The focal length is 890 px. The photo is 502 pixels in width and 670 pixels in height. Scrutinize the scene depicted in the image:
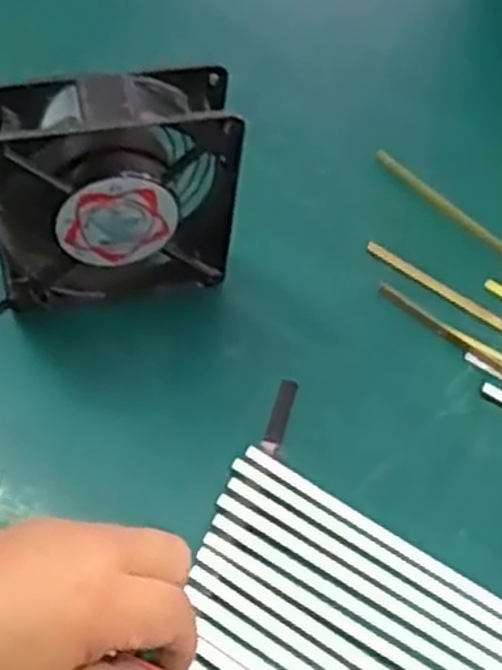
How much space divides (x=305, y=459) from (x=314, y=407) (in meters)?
0.031

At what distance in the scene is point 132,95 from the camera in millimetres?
418

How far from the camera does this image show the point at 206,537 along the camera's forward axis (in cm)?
40.8

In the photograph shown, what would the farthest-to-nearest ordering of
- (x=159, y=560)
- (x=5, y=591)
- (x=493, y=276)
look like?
(x=493, y=276), (x=159, y=560), (x=5, y=591)

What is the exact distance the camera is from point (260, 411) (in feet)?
1.509

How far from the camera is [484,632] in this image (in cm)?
39.7

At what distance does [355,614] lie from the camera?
399 mm

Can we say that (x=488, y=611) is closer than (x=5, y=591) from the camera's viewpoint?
No

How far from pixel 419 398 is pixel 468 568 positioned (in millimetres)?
96

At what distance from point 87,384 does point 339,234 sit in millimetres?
178

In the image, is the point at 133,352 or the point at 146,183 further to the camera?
the point at 133,352

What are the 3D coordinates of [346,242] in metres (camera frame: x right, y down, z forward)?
(0.055, -0.053, 0.538)

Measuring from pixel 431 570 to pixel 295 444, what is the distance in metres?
0.089

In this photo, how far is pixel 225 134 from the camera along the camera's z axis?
1.381 feet

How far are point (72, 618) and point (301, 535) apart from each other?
5.86 inches

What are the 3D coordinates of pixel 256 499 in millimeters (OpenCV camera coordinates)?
(3, 79, 424)

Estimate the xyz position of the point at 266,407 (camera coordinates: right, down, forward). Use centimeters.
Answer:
(0.8, 3.8, 46.2)

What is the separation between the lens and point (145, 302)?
1.643 feet

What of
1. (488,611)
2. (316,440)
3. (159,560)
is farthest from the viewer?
(316,440)

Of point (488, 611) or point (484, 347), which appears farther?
point (484, 347)

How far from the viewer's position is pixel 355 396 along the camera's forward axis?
47.5 centimetres

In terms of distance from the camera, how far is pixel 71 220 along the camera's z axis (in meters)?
0.439

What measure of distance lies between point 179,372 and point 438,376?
13.8cm
